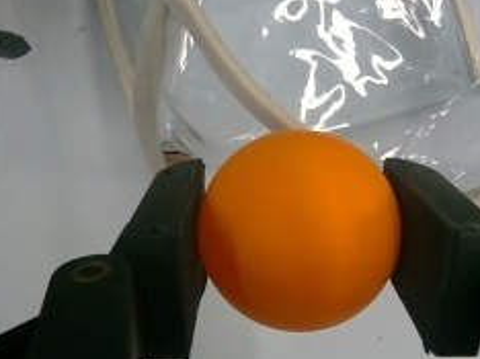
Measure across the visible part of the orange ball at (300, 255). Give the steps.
True size ~ 4.3 cm
Endpoints: (300, 132), (300, 331)
Size in the image = 331 - 132 = 199 px
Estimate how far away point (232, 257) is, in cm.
9.0
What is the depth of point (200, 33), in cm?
11.4
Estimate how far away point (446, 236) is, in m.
0.077
